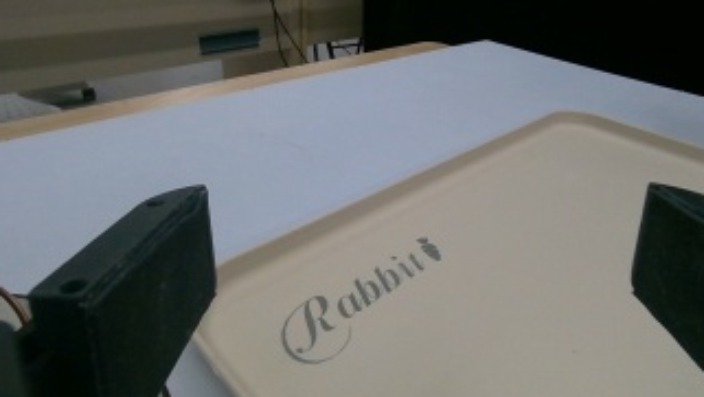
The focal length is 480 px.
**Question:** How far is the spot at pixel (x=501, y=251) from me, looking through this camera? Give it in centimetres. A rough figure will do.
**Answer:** 26

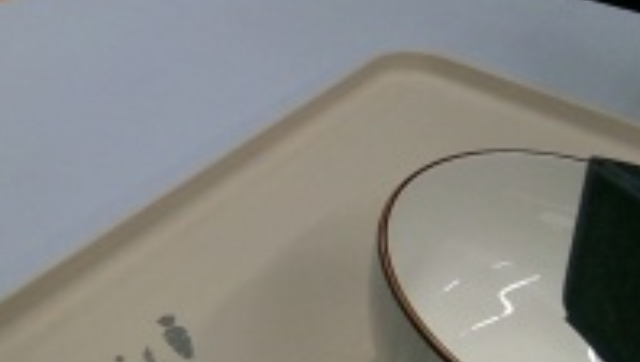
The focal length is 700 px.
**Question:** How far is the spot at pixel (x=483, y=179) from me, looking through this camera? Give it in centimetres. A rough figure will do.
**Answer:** 24

